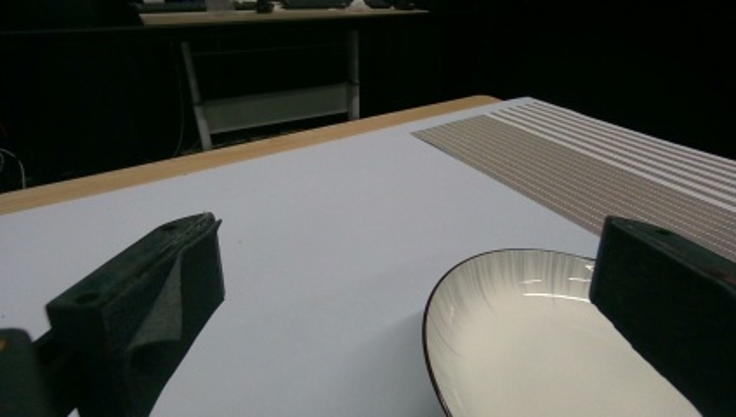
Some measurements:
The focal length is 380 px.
Compute the depth of pixel (x=209, y=325) in camera coordinates. Answer in a sentence.
Answer:
The camera is 252 mm from pixel (x=209, y=325).
Not the pixel distance, the real one: how far is pixel (x=375, y=377) from pixel (x=651, y=357)? Answer in a sentence.
Answer:
The distance is about 174 mm.
How far is pixel (x=4, y=172) away from pixel (x=301, y=292)? Answer in a sentence.
Answer:
It comes to 1759 mm.
Seen from the camera, which is farther off, pixel (x=651, y=357) or pixel (x=301, y=292)? Answer in a sentence.
Answer:
The farther one is pixel (x=301, y=292).
Compute the norm of the vector from pixel (x=30, y=263) to pixel (x=209, y=325). Tell me briefly.
Answer:
Around 174 mm, point to point.
Pixel (x=30, y=263) is how far from the camera? Tell me briefly.
Answer:
Roughly 300 mm from the viewpoint.
Which has the larger depth value, pixel (x=4, y=172) or pixel (x=375, y=377)? Answer in a sentence.
Answer:
That would be pixel (x=4, y=172).
